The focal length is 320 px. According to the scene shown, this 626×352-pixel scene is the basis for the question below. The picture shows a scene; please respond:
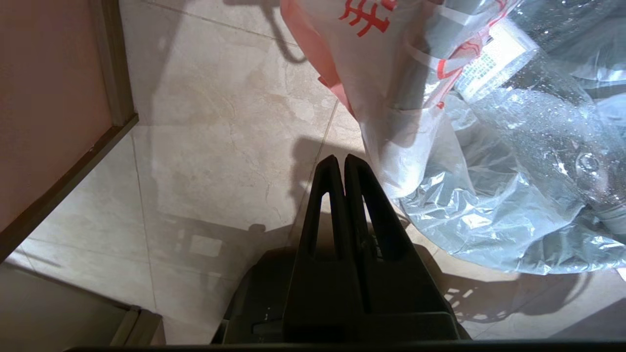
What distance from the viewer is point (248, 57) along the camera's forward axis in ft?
1.491

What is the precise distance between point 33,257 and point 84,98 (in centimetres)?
66.7

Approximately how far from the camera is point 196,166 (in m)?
0.577

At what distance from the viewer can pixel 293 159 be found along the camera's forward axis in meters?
0.562

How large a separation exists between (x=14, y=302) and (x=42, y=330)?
9.7 cm

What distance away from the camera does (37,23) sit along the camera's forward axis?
30.4 cm

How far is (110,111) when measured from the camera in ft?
1.467

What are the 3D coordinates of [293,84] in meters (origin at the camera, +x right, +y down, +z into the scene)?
(-0.026, -0.140, 0.477)

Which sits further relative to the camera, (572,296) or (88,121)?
(572,296)

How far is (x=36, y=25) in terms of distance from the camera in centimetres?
30.4

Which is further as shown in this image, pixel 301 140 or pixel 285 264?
pixel 285 264

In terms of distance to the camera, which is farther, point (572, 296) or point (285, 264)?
point (572, 296)

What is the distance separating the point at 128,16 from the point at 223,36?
4.93 inches

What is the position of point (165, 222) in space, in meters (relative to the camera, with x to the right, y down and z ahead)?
(-0.310, 0.093, 0.681)

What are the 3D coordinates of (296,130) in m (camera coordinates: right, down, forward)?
(-0.024, -0.079, 0.525)

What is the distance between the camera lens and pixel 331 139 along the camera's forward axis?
0.529m

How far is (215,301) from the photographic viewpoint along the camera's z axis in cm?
86.9

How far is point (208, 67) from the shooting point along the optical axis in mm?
467

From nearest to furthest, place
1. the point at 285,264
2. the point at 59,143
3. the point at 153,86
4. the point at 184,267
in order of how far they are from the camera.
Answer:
the point at 59,143 → the point at 153,86 → the point at 285,264 → the point at 184,267

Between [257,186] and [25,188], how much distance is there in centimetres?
33.5

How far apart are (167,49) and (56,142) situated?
0.616 ft

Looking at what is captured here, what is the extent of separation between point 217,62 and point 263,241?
37.9 centimetres

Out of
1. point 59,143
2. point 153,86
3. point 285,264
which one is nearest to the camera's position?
point 59,143
